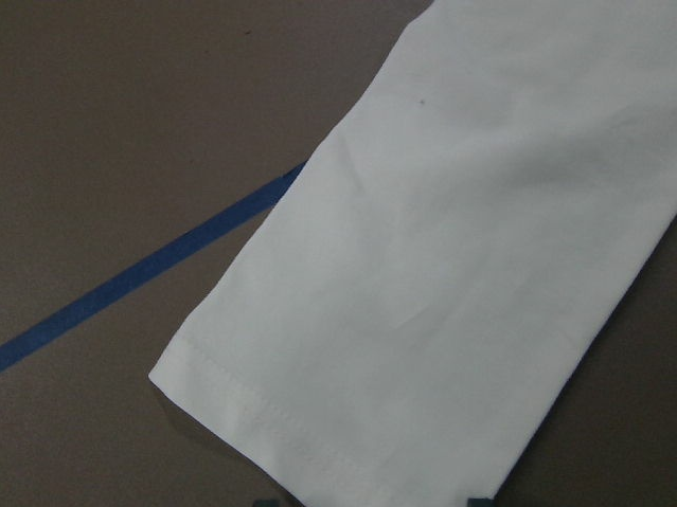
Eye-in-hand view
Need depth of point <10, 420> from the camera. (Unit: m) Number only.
0.181
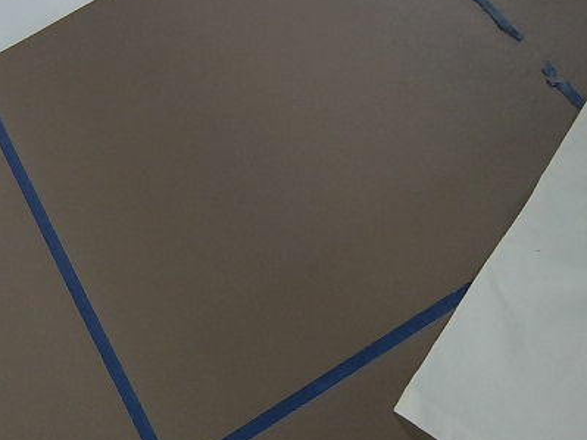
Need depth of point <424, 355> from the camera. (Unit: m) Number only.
0.474
